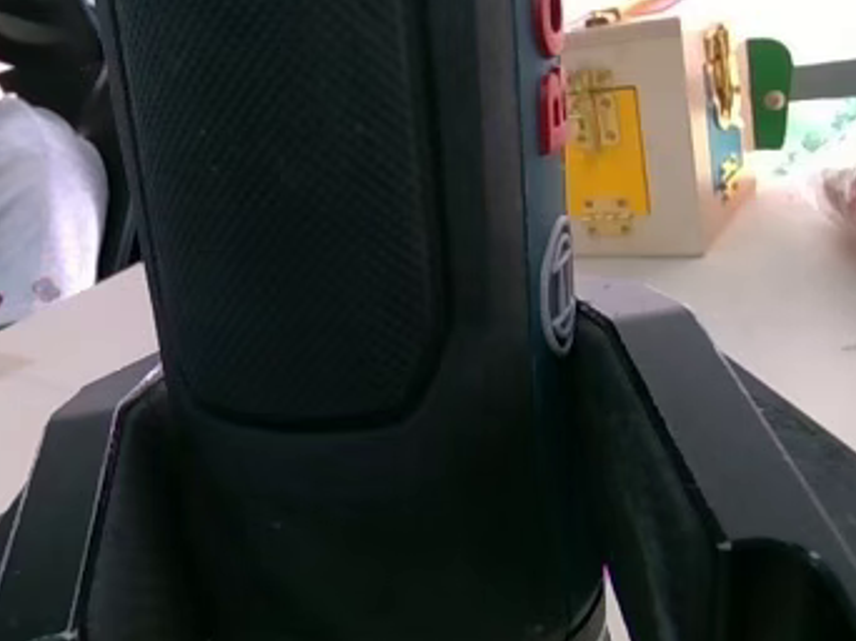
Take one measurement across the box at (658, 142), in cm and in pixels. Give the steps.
True span ~ 12.7 cm
Edge pixels: (656, 16), (661, 254)
Span in pixels = sqrt((661 - 656)**2 + (254 - 16)**2) = 238 px
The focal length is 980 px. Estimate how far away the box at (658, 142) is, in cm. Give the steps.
Depth = focal length * true span / span in pixels = 980 * 12.7 / 238 = 52.3 cm
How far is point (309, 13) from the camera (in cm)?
6.3
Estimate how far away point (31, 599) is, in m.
0.06
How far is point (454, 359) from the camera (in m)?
0.07
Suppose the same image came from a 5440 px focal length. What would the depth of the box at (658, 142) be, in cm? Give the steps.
Depth = focal length * true span / span in pixels = 5440 * 12.7 / 238 = 290.3 cm
